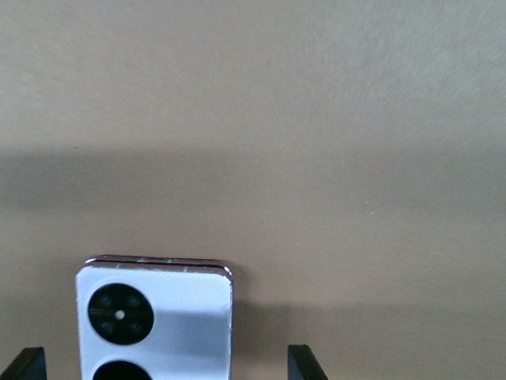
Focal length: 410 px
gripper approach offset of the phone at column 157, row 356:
2.2 centimetres
